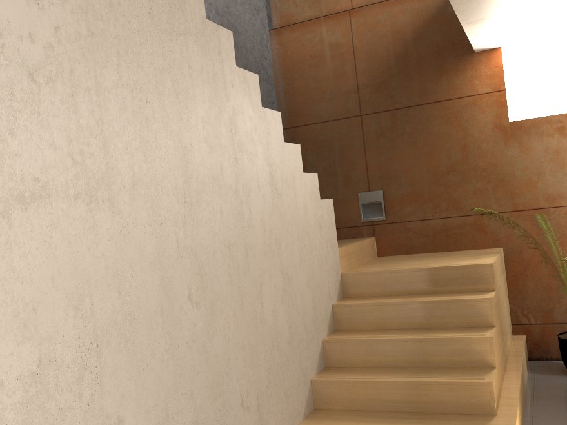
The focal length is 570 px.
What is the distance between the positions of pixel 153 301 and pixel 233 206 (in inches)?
30.4

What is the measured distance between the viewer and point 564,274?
4.15 meters

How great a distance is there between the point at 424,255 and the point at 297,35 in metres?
2.30

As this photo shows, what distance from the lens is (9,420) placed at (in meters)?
1.57

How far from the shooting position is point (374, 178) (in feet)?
16.4

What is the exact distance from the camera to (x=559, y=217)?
4404 mm

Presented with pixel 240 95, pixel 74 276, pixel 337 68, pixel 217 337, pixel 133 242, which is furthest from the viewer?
pixel 337 68

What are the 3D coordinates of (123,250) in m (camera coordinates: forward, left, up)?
(2.06, 0.57, -0.14)

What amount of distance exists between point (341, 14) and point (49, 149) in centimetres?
382

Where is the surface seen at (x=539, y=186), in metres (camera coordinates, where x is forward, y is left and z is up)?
(4.46, -2.02, 0.21)

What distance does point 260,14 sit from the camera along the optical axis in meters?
5.25

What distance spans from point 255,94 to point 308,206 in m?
0.86

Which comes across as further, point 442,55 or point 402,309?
point 442,55

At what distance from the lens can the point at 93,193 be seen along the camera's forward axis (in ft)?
6.41

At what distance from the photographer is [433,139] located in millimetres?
4783

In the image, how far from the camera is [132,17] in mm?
2249

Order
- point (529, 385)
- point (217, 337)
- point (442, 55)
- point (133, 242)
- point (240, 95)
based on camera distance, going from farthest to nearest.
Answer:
point (442, 55) → point (529, 385) → point (240, 95) → point (217, 337) → point (133, 242)

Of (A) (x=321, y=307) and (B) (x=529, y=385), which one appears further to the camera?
(B) (x=529, y=385)

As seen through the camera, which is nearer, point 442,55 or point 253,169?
point 253,169

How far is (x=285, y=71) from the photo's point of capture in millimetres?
5316

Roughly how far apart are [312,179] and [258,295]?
3.67 feet

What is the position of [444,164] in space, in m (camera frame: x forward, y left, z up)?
(4.75, -1.34, 0.40)

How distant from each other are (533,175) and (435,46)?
132 centimetres
